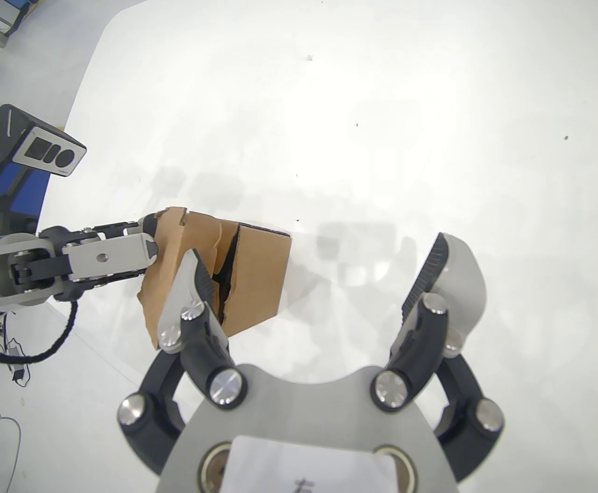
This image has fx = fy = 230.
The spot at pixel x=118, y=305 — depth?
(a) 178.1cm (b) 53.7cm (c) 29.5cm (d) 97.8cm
c
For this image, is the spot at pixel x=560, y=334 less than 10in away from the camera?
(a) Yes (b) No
a
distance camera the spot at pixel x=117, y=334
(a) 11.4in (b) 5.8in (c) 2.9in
a
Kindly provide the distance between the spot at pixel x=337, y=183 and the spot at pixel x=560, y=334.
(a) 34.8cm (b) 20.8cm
b
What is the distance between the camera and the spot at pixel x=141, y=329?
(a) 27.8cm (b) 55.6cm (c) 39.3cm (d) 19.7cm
a
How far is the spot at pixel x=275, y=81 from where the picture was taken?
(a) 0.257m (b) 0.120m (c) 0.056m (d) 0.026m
a
